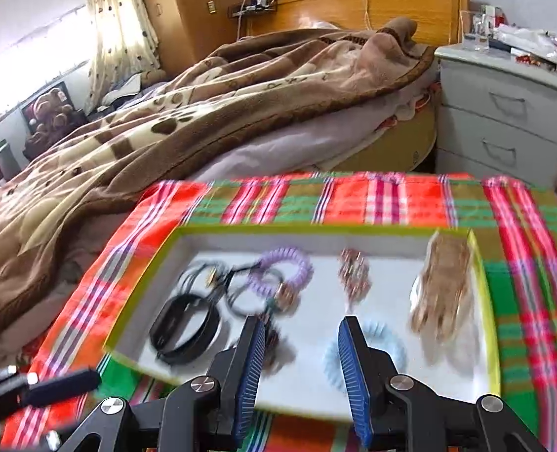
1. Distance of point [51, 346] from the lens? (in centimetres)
Close to 24.7 centimeters.
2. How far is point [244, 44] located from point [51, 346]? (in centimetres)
134.1 centimeters
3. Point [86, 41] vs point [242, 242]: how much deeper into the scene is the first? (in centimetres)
Something like 142.7 centimeters.
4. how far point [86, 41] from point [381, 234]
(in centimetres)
It comes to 264.9 centimeters.
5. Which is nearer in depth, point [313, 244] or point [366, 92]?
It's point [313, 244].
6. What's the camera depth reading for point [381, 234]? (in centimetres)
Roughly 23.8 centimeters.
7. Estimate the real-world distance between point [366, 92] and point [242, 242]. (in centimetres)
Estimated: 48.1 centimeters.
